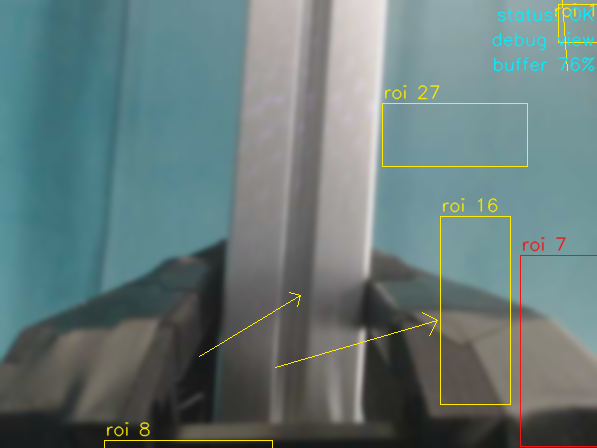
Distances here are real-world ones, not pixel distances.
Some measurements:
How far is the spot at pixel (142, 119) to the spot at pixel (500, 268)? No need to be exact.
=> The actual distance between the spot at pixel (142, 119) and the spot at pixel (500, 268) is close to 328 mm.
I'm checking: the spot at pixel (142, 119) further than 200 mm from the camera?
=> Yes.
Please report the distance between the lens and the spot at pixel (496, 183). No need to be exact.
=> The distance from the camera to the spot at pixel (496, 183) is 505 mm.
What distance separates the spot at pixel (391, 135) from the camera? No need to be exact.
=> From where the picture was taken, the spot at pixel (391, 135) is about 506 mm away.
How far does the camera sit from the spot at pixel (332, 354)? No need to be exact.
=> The distance from the camera to the spot at pixel (332, 354) is 118 mm.
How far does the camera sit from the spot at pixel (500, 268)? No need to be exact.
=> From the viewpoint of this photo, the spot at pixel (500, 268) is 504 mm away.
